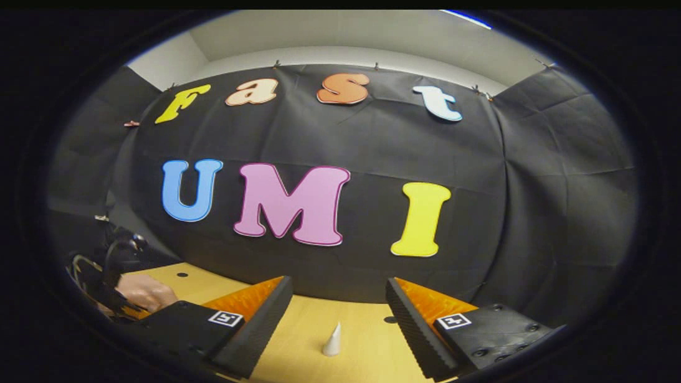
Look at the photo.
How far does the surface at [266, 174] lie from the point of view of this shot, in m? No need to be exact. approximately 0.62 meters
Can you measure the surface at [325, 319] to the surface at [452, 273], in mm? approximately 513 millimeters
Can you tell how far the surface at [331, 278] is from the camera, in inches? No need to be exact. approximately 24 inches
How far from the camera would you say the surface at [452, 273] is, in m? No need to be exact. approximately 0.56 meters
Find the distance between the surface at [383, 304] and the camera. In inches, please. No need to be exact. approximately 24 inches
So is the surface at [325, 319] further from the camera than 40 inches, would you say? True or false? false
